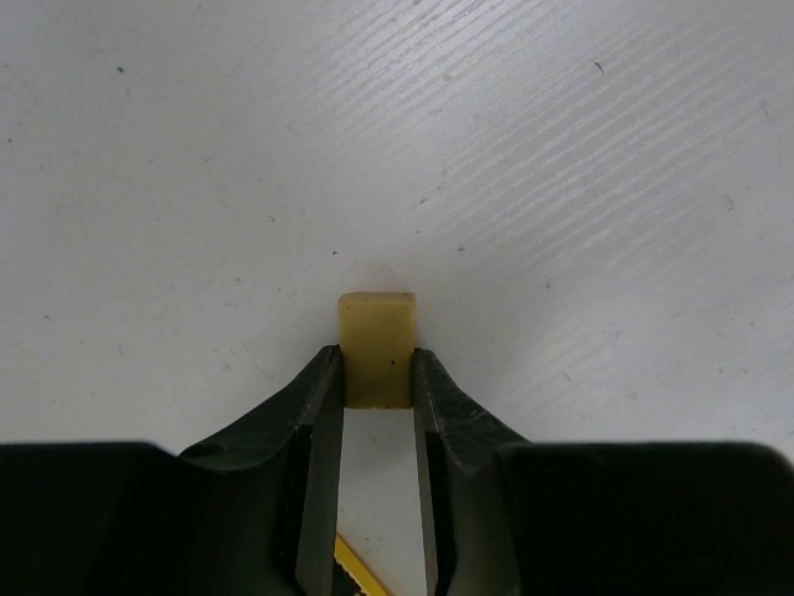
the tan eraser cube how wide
2.0 cm

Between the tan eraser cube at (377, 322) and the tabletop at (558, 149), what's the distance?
6.9 cm

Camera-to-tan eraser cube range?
13.7 cm

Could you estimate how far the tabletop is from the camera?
13.4 cm

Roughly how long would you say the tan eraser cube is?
3.4 cm

